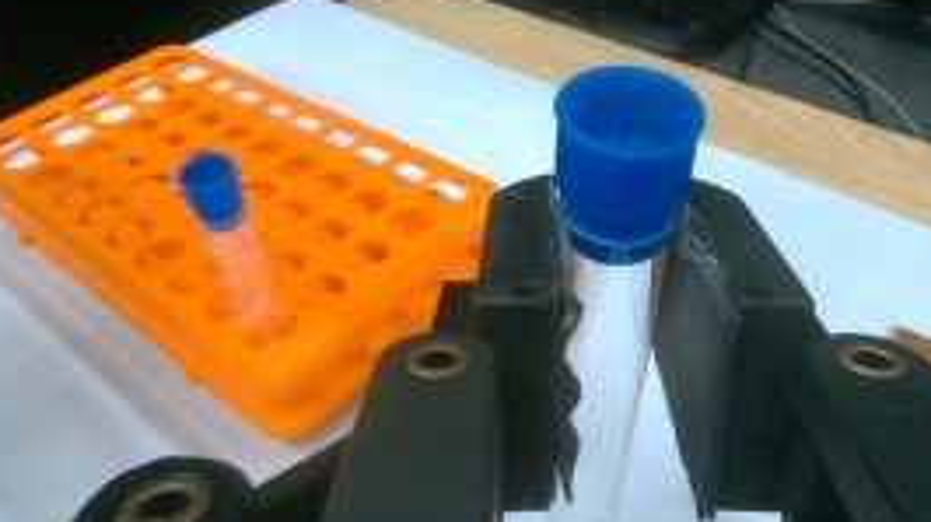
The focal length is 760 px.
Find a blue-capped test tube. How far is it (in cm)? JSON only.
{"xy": [208, 173], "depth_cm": 21.1}
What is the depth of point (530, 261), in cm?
7.8
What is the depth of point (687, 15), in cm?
162.2
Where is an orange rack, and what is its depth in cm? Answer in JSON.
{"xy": [362, 211], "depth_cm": 31.2}
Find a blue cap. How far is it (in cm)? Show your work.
Pixel: (631, 113)
Edge pixels: (630, 68), (630, 261)
Size in the image = 261 - 68 = 193 px
Real size ≈ 1.9 cm
Distance from the camera = focal length * real size / size in the image = 760 * 1.9 / 193 = 7.5 cm
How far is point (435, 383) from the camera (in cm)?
6.5
